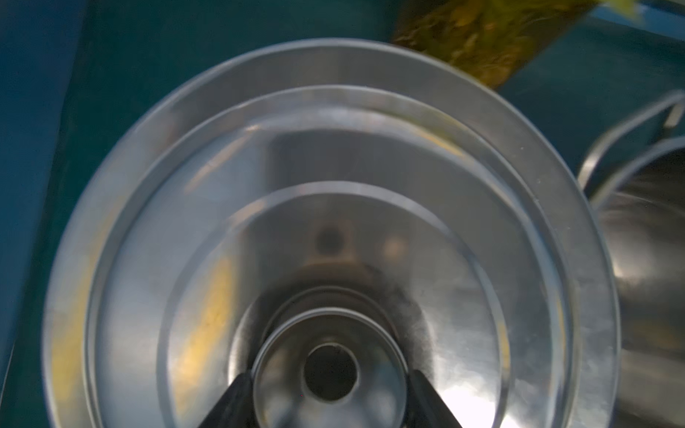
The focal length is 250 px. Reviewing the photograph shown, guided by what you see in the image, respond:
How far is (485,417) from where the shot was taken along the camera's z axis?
114mm

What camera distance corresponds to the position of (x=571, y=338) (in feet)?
0.412

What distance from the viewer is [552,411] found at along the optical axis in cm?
12.0

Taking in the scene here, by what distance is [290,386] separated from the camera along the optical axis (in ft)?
0.274

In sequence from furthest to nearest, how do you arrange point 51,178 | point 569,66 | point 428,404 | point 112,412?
point 569,66 > point 51,178 > point 112,412 > point 428,404

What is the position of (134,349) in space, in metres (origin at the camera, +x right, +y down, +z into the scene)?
(-0.095, 0.057, 0.106)

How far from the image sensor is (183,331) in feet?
0.381

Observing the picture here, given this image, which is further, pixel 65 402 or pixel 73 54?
pixel 73 54

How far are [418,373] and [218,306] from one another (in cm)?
9.4

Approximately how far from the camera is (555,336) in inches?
5.07

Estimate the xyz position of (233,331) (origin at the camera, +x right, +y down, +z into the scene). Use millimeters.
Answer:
(-54, 54, 117)

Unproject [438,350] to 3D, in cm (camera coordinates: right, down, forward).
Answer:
(4.8, 6.4, 12.2)

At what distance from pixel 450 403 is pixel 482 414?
0.051ft

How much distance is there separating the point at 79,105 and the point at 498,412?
0.466 meters

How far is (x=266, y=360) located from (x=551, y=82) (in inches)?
19.22

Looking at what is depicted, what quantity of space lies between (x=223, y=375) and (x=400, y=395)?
3.34 inches

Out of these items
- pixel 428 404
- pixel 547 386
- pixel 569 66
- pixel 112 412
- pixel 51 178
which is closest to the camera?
pixel 428 404

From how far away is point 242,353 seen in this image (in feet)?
0.381

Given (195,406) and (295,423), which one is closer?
(295,423)

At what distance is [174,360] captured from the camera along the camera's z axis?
11.0 centimetres

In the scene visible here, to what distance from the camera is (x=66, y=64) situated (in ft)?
0.951

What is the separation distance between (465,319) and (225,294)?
120mm

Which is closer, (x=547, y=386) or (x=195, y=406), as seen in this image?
(x=195, y=406)
